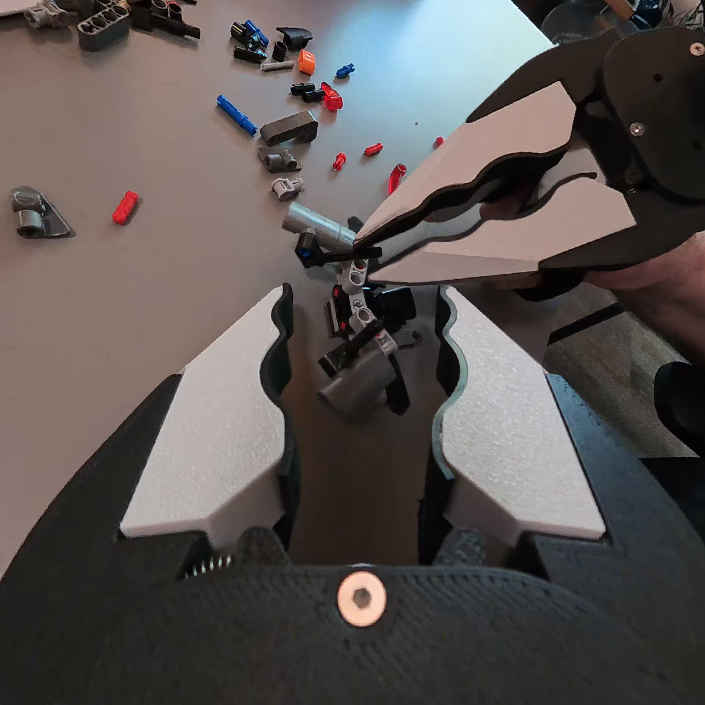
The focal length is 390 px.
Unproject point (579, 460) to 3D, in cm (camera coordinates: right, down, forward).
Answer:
(4.2, 2.0, 7.1)

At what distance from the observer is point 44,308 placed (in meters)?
0.13

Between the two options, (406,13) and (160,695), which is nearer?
(160,695)

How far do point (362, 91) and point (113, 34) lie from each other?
5.85 inches

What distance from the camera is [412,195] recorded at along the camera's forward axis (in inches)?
5.73

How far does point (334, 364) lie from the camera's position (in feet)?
0.50

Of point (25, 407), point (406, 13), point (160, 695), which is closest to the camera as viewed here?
point (160, 695)

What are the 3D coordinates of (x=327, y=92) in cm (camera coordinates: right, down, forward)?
(-1.5, -16.3, 23.4)

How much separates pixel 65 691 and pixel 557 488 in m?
0.07

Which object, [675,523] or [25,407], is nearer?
[675,523]

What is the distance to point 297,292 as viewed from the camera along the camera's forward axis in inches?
7.08

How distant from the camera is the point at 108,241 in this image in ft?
0.49

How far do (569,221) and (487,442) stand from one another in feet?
0.36

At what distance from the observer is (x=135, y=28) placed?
19.2 centimetres

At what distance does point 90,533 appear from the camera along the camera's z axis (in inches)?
2.50

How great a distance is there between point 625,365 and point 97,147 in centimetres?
202.2

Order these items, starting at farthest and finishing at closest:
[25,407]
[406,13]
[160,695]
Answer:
[406,13] → [25,407] → [160,695]

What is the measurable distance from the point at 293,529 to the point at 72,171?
162 mm

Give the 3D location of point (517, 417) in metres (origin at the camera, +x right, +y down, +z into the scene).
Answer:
(0.034, 0.013, 0.080)

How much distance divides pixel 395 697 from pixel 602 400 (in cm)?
178.3

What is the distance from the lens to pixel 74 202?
0.493 ft

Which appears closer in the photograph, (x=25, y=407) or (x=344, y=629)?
(x=344, y=629)

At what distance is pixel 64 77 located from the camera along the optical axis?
0.544 ft
